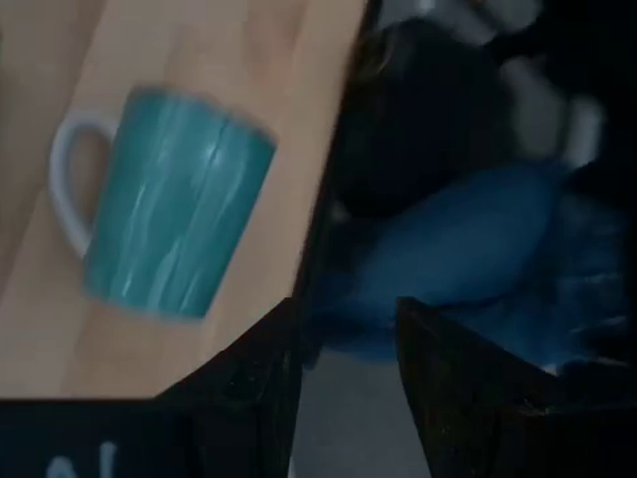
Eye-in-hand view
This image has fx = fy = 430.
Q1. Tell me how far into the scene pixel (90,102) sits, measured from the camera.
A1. I'd say 28.3 centimeters.

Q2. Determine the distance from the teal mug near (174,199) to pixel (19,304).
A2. Approximately 12.8 centimeters.

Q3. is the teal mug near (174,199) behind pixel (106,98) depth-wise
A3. No.

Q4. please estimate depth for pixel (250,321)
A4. Around 35.3 centimeters.

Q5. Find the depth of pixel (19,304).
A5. Approximately 26.3 centimeters.

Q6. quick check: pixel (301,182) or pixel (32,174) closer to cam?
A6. Closer: pixel (32,174)

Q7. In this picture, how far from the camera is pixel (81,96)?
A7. The depth is 28.0 centimeters.

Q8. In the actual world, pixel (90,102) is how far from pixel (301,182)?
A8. roughly 17.1 centimeters

